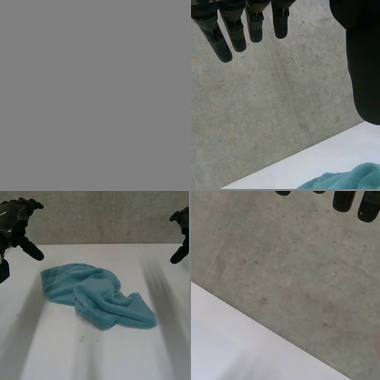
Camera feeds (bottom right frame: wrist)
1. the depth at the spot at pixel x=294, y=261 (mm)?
658
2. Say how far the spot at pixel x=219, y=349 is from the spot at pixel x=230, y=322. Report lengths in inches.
4.9
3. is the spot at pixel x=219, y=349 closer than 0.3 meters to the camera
No.
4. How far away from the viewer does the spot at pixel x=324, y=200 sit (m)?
0.612
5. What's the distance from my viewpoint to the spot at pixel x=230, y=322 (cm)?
63.4
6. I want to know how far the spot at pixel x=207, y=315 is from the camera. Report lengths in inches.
23.9
